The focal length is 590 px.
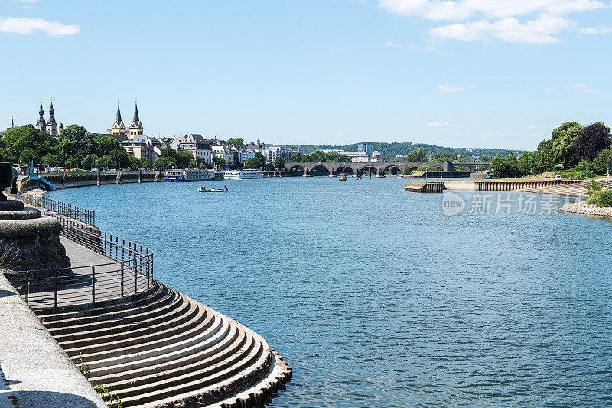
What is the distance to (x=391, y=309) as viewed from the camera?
35062 mm

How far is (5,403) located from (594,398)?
21090 mm

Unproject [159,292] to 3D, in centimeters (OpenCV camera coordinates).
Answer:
(-580, 348, 2341)

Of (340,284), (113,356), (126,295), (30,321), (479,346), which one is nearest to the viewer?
(30,321)

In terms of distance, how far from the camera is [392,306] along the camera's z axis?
35.8m

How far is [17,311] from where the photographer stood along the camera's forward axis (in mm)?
16672

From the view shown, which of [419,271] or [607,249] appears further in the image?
[607,249]

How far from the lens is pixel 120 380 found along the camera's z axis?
17.9 metres

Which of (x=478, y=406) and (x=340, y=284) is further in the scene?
(x=340, y=284)

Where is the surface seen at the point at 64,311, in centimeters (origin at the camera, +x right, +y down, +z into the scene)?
(-815, 361, 1995)

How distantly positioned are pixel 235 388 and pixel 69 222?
32.2 meters

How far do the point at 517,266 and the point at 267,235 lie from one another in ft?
99.1

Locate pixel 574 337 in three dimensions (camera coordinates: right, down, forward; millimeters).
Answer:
(13673, 6768, 30062)

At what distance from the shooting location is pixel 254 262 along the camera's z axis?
5025cm

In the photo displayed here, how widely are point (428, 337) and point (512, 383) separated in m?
6.16

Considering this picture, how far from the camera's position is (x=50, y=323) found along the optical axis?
62.7 ft

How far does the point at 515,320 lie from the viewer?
33031 mm

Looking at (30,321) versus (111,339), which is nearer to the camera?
(30,321)

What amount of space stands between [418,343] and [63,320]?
16.8 meters

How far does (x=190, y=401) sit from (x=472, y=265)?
121 ft

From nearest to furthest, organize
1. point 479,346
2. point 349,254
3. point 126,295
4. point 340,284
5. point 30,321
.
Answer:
point 30,321
point 126,295
point 479,346
point 340,284
point 349,254

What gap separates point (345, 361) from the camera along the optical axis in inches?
1035

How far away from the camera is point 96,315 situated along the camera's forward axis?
66.5ft
